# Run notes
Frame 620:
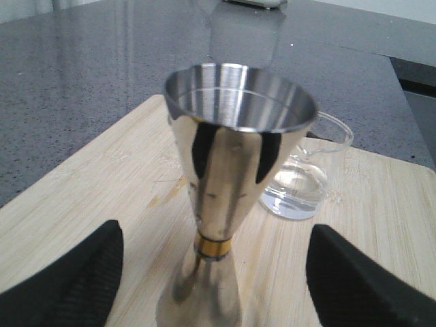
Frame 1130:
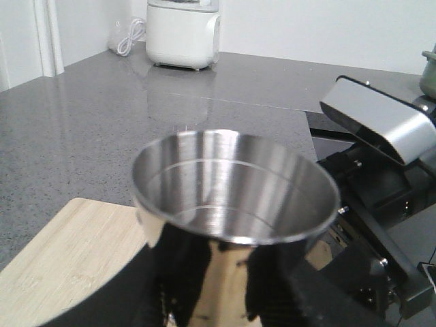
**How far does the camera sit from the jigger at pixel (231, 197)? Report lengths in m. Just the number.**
0.118

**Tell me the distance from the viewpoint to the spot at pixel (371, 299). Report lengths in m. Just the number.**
0.195

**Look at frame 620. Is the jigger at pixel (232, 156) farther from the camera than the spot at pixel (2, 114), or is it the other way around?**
spot at pixel (2, 114)

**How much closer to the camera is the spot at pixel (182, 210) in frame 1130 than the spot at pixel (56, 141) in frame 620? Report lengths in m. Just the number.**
0.174

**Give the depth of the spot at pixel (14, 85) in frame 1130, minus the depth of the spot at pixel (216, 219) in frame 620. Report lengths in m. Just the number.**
0.611

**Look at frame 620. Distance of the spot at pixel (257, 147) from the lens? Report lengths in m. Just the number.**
0.086

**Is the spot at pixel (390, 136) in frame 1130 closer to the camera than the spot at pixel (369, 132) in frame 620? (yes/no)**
yes

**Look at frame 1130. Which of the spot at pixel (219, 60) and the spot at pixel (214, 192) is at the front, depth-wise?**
spot at pixel (214, 192)

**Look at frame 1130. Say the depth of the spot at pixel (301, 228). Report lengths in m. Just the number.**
0.099

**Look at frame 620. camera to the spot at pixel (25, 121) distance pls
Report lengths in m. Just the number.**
0.308

